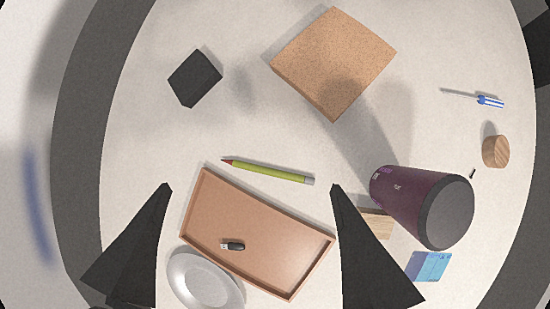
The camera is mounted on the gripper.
What depth would a depth sensor at the camera report for the pen at [271, 172]?
[A] 232 millimetres
[B] 145 millimetres
A
Less than 200 millimetres from the camera: is that where the plug at [233, 245] is?
[A] Yes
[B] No
B
Of the tray at [262, 234] and the can at [425, 202], is the latter farther from the camera?
[A] Yes
[B] No
B
